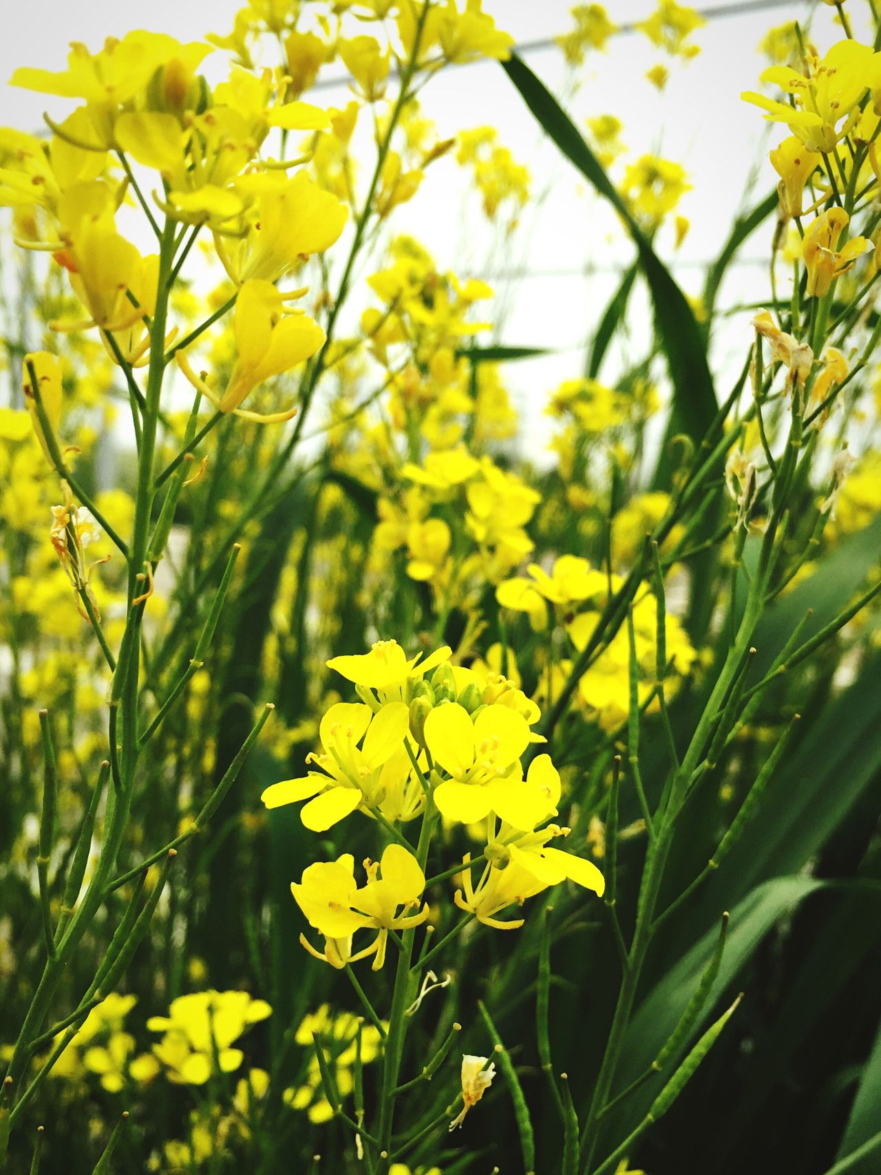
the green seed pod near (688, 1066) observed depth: 227 millimeters.
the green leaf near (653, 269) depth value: 364 millimeters.
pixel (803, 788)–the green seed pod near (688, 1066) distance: 208 millimeters.
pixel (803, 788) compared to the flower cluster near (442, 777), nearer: The flower cluster near (442, 777).
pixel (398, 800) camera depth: 230 millimeters.
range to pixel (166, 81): 197 millimeters.
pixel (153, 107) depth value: 199 millimeters.
